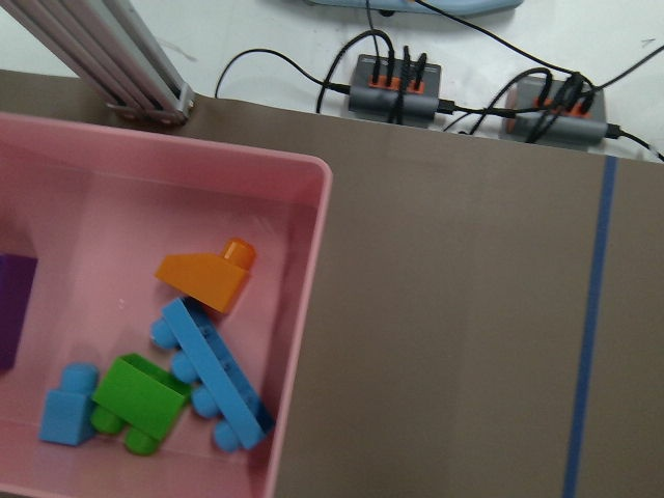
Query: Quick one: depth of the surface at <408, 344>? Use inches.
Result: I'd say 15.6 inches.
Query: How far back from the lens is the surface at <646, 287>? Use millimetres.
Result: The camera is 397 millimetres from the surface at <646, 287>.
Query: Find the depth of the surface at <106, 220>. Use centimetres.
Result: About 41.6 centimetres.
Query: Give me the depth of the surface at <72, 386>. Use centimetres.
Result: Looks like 37.4 centimetres.
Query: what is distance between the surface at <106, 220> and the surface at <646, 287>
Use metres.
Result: Straight line: 0.461 metres.
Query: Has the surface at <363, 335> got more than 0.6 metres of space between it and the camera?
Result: No
